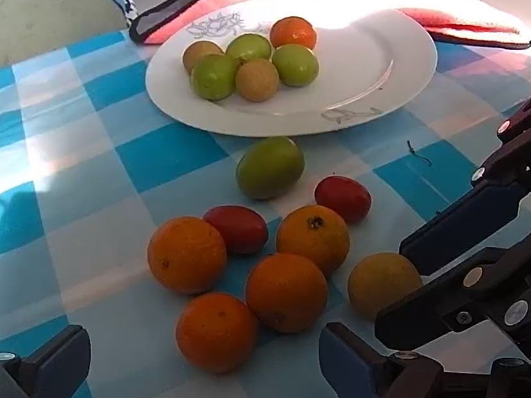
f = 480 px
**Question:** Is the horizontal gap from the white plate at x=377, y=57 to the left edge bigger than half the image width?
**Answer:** Yes

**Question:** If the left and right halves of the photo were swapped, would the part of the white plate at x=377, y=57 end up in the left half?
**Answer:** Yes

